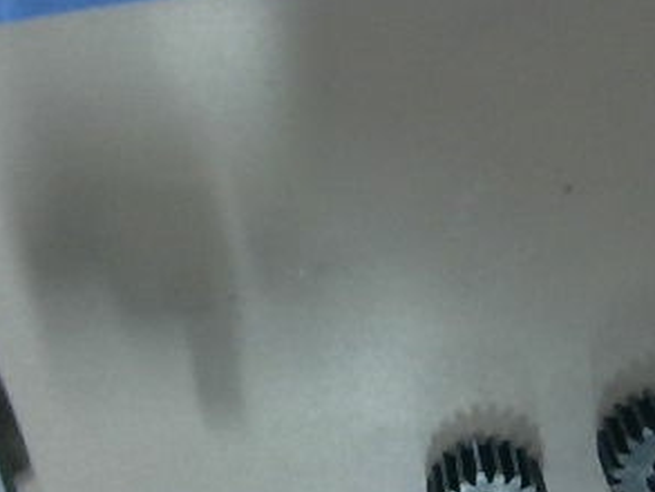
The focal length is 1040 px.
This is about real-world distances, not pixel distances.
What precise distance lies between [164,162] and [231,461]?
58mm

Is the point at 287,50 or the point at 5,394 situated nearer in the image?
the point at 287,50

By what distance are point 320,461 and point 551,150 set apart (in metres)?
0.071

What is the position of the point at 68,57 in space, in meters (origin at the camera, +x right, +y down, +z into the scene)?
(-0.040, -0.030, 0.164)

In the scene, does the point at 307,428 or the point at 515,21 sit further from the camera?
the point at 307,428

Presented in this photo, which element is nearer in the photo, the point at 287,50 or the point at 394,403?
the point at 287,50

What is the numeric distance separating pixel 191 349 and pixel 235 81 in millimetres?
49

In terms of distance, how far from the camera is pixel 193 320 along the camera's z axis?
7.16 inches

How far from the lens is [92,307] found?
0.595 feet

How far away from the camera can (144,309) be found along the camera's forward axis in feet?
0.594

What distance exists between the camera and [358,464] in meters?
0.193

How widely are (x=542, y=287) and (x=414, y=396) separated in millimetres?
30

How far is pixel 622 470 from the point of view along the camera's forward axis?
0.179m

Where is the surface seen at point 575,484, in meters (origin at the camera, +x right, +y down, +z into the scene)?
(0.046, 0.044, 0.194)

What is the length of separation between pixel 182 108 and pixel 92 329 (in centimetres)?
4.3

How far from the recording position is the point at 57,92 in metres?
0.166

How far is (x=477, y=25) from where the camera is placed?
160 mm

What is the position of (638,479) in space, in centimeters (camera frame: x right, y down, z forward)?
(5.4, 4.0, 18.0)

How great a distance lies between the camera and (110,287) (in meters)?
0.180

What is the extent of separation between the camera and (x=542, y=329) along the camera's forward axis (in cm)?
18.1

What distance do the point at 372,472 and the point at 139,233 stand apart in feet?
0.202
